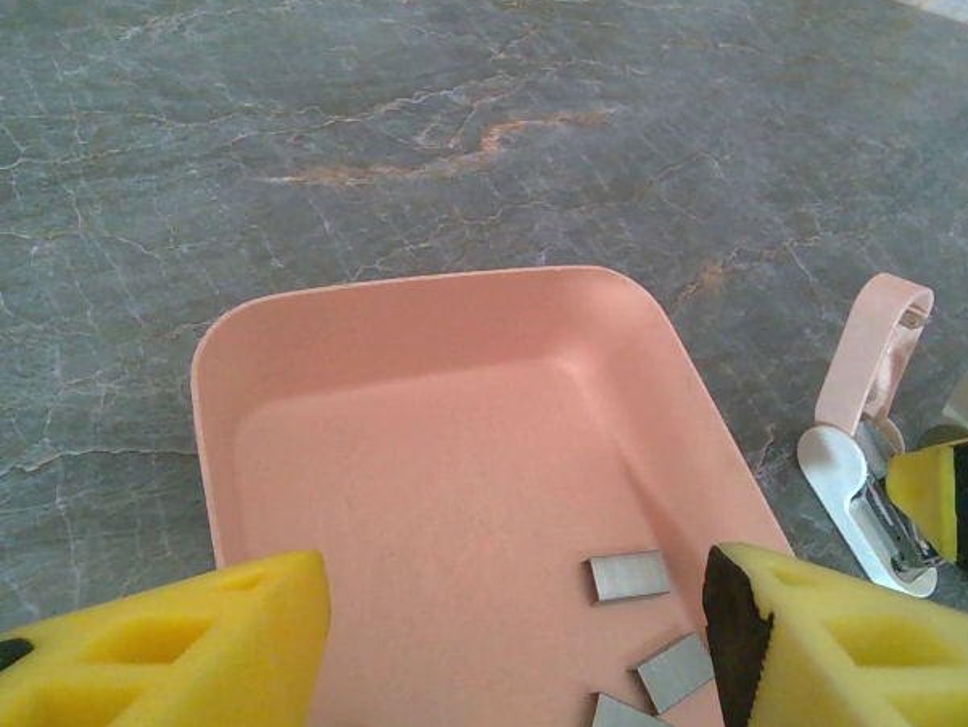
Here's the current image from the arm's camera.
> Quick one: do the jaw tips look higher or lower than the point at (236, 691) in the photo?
Higher
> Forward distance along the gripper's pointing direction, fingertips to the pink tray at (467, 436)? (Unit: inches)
3.7
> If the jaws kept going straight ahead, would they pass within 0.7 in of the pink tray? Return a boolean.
False
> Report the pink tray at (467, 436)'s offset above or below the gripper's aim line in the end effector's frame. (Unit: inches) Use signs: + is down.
1.5
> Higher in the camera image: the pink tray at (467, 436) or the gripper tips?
The pink tray at (467, 436)
